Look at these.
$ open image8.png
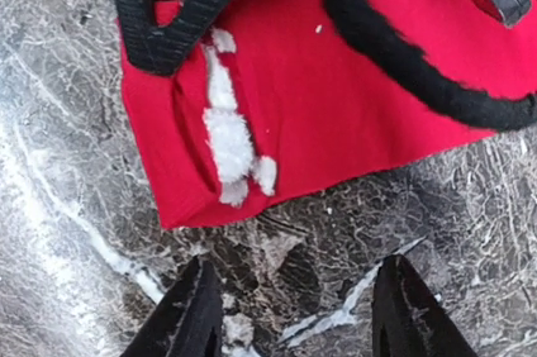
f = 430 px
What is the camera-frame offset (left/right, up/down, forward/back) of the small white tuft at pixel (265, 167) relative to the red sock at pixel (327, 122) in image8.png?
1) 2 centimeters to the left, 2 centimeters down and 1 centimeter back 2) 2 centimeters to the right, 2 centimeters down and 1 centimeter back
1)

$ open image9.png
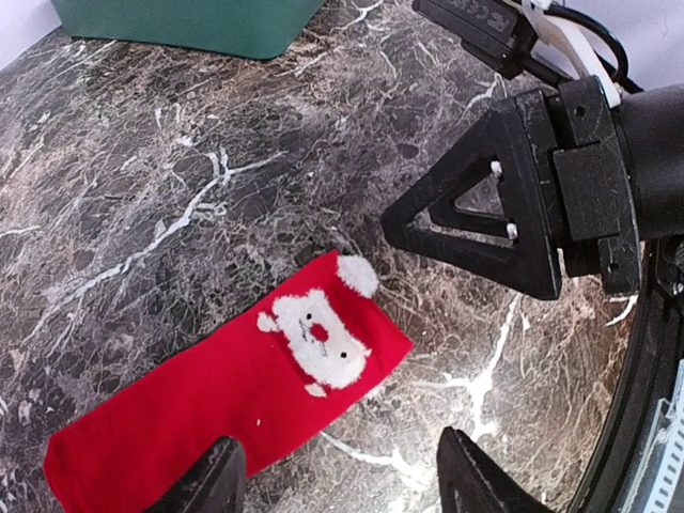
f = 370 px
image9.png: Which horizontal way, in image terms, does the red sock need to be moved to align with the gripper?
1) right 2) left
1)

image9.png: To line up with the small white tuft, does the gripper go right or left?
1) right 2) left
1)

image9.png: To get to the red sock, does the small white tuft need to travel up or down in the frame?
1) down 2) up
1)

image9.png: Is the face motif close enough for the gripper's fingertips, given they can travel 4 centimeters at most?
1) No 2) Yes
1)

